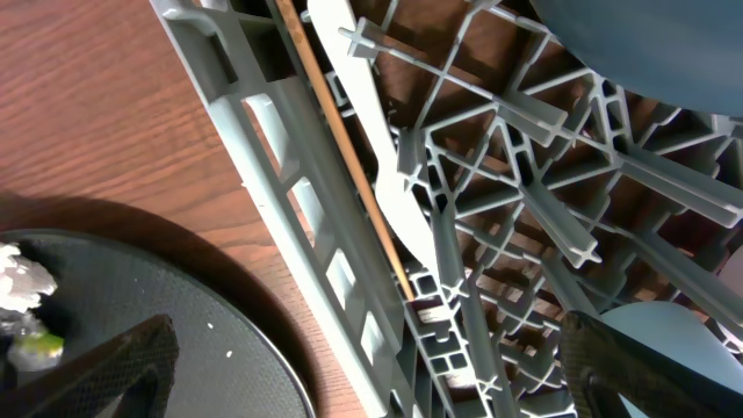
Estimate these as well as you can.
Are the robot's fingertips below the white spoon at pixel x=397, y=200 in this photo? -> yes
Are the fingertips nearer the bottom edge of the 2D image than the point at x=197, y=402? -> no
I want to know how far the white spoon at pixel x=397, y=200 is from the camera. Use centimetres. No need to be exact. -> 21 cm
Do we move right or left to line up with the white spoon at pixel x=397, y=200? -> right
